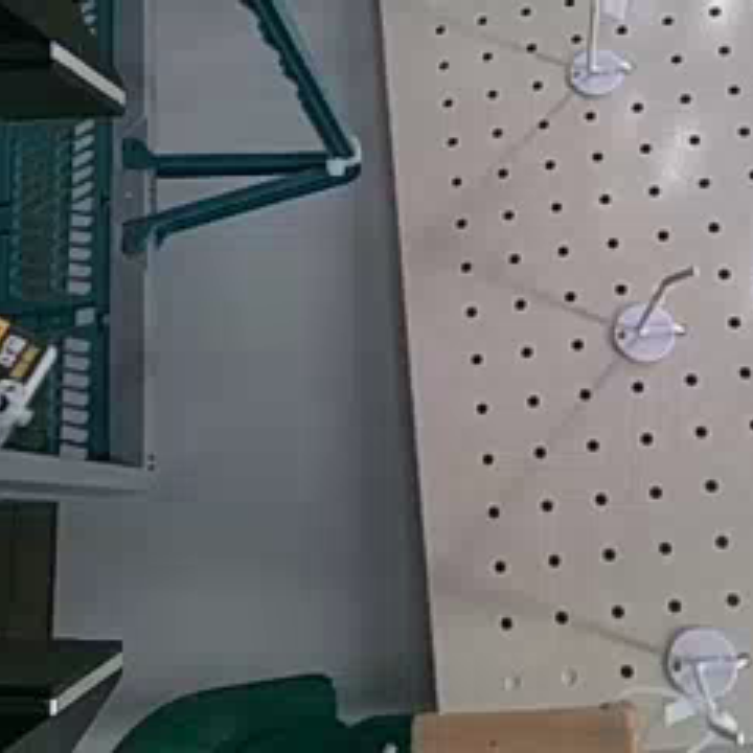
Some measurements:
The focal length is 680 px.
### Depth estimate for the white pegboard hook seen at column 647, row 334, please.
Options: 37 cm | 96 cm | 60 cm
37 cm

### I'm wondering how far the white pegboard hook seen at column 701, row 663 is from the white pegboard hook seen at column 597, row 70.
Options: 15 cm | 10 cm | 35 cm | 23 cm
35 cm

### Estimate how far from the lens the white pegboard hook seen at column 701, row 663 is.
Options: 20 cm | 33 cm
33 cm

